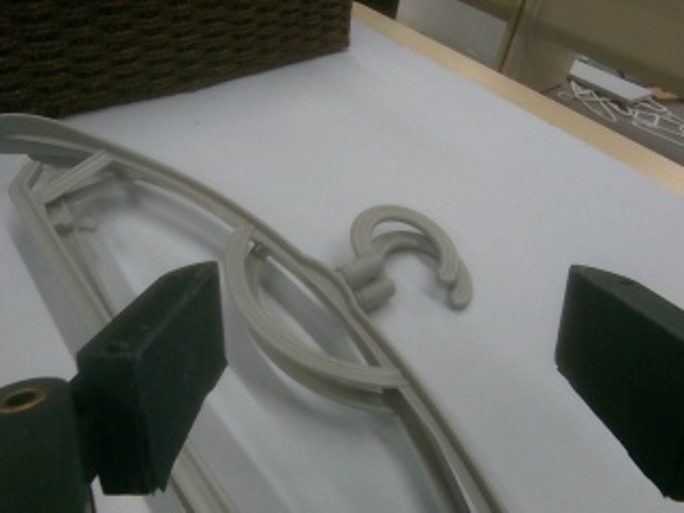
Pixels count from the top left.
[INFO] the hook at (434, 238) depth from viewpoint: 0.274 metres
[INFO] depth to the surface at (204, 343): 0.086 metres
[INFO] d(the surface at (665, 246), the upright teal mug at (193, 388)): not found
